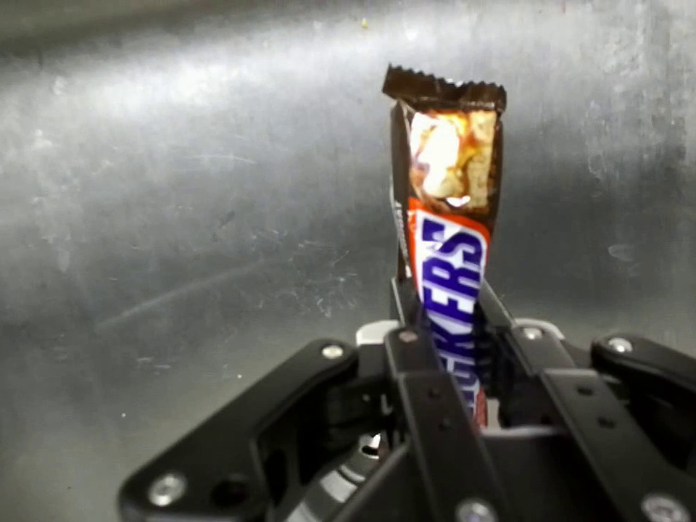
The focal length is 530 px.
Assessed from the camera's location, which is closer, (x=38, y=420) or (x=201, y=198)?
(x=201, y=198)

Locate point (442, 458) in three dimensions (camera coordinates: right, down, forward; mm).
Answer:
(14, 30, 80)

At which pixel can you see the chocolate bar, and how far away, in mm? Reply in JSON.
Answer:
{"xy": [452, 196], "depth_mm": 141}

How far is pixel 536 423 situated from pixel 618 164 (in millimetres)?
170

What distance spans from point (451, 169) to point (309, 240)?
124 millimetres

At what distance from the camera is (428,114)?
13.6 cm

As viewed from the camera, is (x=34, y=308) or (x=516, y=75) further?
(x=34, y=308)

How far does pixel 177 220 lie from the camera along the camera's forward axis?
25.2 centimetres

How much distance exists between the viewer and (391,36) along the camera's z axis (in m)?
0.224

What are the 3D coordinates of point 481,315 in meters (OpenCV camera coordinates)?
(0.036, 0.015, 0.145)

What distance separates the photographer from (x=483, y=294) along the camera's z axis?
0.150 meters

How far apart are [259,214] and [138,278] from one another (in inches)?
2.73

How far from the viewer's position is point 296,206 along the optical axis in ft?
0.814

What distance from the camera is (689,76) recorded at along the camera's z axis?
0.219m

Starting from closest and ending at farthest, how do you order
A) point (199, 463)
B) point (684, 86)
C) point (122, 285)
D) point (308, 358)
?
point (199, 463)
point (308, 358)
point (684, 86)
point (122, 285)

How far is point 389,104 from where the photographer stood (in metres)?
0.232

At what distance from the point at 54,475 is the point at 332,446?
0.798 feet

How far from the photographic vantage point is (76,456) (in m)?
0.290
